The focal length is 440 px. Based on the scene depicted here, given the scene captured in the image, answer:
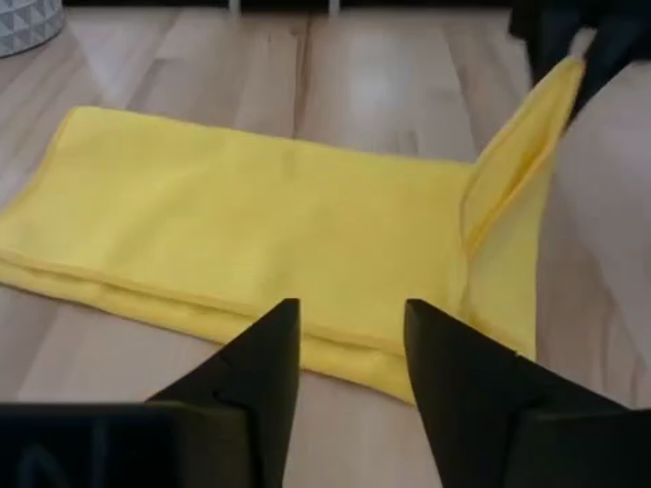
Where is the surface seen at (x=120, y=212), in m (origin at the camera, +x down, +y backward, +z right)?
(-0.020, -0.275, -0.130)

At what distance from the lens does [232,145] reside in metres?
0.311

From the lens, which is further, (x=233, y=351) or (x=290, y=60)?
(x=290, y=60)

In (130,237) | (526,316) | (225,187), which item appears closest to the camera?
(526,316)

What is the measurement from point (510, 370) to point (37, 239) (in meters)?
0.278

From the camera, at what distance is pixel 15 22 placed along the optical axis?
39.2 cm

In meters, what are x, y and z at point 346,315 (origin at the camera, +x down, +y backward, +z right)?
(0.037, -0.227, 0.011)

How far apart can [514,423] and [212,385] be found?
4.2cm

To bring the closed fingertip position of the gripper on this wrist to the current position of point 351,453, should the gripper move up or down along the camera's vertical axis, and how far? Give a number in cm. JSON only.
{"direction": "down", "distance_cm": 6.8}

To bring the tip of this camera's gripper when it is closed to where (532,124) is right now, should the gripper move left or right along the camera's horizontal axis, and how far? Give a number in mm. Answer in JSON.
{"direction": "right", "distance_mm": 83}

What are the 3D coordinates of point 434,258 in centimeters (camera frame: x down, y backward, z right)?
(0.8, -25.3, 6.2)

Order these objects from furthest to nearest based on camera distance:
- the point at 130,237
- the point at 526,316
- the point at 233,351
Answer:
the point at 130,237
the point at 526,316
the point at 233,351

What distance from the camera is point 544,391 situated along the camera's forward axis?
6.3 cm

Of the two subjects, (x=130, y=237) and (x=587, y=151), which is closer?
(x=130, y=237)

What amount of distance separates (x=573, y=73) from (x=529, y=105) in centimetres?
2.1

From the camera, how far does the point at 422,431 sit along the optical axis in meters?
0.190

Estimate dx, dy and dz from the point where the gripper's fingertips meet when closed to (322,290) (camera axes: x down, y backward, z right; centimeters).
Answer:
(0.5, -12.8, -1.1)

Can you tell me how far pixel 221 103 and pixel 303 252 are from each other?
6.80 inches

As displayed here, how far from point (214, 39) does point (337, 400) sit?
376 mm

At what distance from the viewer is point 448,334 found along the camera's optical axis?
0.275 feet

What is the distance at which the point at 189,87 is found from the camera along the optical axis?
1.221 ft

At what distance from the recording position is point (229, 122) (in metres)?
0.339

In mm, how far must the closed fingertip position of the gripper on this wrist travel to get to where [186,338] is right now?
137

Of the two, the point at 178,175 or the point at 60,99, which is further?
the point at 60,99

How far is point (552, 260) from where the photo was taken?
9.93 inches

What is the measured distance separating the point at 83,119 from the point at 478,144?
285 millimetres

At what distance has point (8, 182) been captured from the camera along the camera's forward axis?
29.3 cm
